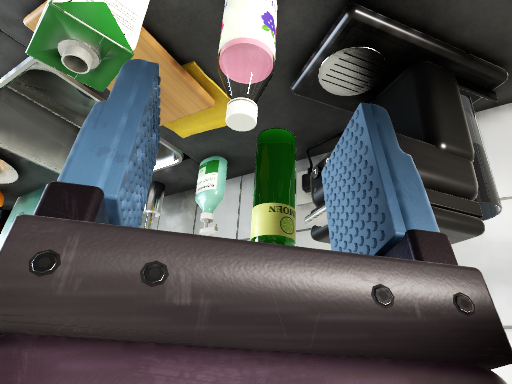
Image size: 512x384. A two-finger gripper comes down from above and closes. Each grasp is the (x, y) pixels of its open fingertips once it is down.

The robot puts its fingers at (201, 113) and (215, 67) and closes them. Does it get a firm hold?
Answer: No

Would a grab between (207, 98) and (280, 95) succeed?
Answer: Yes

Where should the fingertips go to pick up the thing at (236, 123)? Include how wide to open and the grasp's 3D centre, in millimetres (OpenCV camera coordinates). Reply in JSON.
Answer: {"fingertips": [[218, 96], [268, 101]], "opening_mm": 54, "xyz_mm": [-13, -98, 377]}

